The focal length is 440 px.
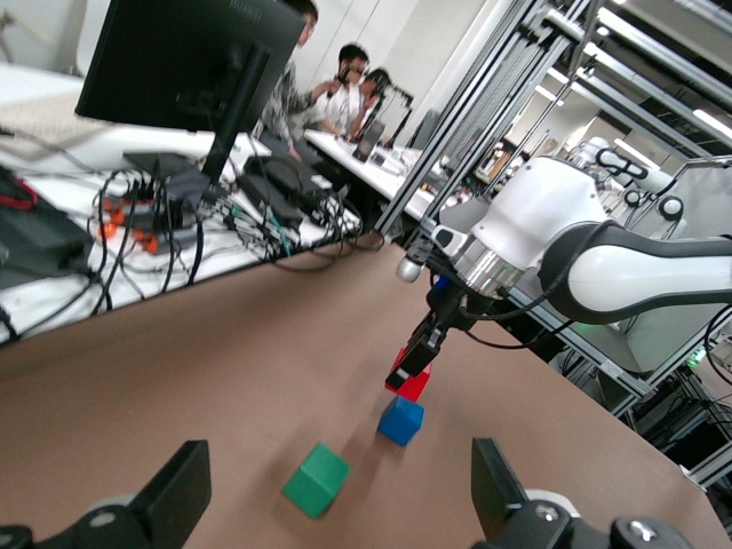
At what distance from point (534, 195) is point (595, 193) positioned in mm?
62

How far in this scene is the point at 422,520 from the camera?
56.7 cm

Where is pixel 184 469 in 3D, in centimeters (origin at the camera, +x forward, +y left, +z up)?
(12.9, 5.4, -5.6)

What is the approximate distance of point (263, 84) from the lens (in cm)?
108.1

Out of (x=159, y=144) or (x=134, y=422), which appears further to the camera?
(x=159, y=144)

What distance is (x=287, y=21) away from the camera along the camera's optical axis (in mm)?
1011

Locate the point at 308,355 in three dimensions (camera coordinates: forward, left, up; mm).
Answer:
(716, 99, -122)

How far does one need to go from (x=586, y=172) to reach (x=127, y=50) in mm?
704

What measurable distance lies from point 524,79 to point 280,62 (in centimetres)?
70.6

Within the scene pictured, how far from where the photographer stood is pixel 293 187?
3.826ft

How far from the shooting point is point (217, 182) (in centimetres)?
97.9

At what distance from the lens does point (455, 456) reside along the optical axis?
2.349 ft

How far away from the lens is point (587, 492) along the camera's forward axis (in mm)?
855

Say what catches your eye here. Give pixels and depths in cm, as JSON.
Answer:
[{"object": "red block", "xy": [412, 381], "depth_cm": 62.8}, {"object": "blue block", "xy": [400, 421], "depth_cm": 63.3}]

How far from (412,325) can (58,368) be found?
0.71 meters

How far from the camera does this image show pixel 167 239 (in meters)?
0.72

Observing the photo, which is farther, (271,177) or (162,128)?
(271,177)

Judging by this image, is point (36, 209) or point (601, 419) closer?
point (36, 209)
